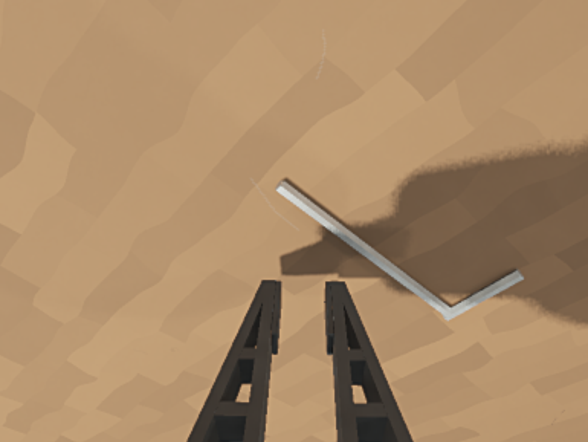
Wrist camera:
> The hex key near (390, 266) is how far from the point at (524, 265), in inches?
1.8
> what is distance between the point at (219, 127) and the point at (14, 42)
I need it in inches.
2.0
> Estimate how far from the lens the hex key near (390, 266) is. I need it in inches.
4.9
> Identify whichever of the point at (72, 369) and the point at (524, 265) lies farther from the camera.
point at (72, 369)
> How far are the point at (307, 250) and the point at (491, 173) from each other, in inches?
2.3
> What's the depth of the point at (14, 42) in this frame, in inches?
3.7
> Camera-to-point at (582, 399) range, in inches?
6.6
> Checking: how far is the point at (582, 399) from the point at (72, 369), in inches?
9.2
